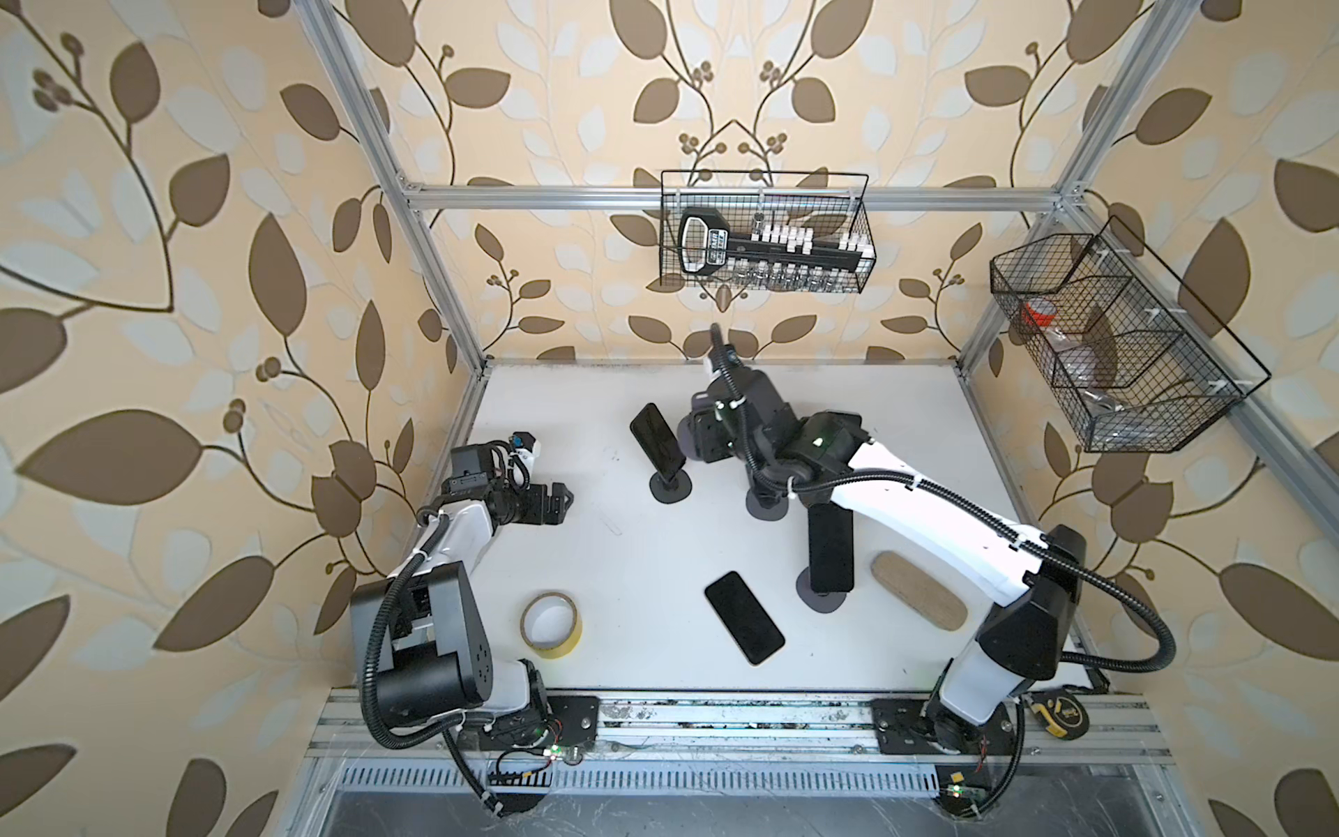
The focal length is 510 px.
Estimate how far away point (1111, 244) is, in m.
0.815
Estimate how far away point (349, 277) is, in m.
0.831
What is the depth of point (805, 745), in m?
0.744
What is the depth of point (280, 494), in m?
0.681
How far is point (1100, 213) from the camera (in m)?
0.865
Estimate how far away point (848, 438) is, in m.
0.527
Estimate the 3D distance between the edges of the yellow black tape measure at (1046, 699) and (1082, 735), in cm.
5.8
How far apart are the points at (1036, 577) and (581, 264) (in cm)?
92.6
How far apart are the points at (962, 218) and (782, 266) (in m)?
0.388
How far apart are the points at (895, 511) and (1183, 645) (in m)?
0.595
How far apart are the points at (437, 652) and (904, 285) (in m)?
1.061
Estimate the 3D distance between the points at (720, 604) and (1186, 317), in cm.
79.0
